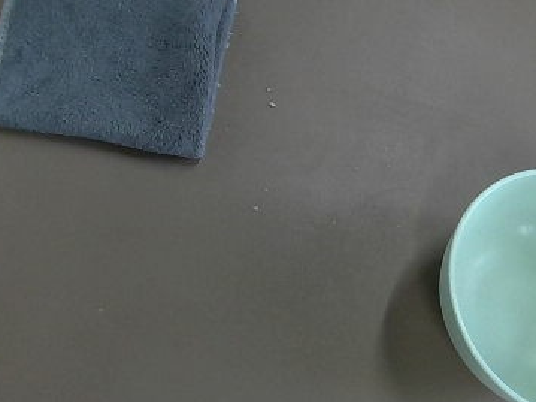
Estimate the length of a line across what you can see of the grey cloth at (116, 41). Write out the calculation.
Real size ≈ 12.6 cm
Edge pixels: (1, 22), (223, 60)
Apparent size = √((223 − 1)² + (60 − 22)²) = 225 px
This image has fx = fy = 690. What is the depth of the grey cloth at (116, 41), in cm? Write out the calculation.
Depth = focal length × real size ÷ apparent size = 690 × 12.6 ÷ 225 = 38.6 cm
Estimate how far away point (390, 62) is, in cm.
44.8
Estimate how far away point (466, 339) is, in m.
0.334
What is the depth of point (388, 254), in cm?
40.4
